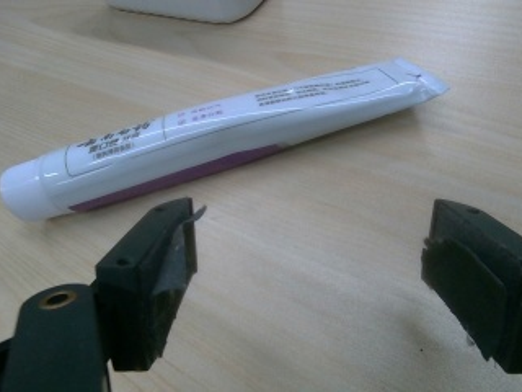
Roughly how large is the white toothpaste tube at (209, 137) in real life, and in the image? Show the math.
Physical size ~ 19.9 cm
Endpoints: (5, 202), (425, 70)
Size in pixels = sqrt((425 - 5)**2 + (202 - 70)**2) = 440 px
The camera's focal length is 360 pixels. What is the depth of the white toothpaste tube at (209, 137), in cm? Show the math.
Distance = focal length * physical size / size in pixels = 360 * 19.9 / 440 = 16.3 cm
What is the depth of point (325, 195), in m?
0.157
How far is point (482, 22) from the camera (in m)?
0.201
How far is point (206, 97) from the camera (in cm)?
20.7
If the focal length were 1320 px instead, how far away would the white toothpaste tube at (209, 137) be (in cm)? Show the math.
Distance = focal length * physical size / size in pixels = 1320 * 19.9 / 440 = 59.7 cm
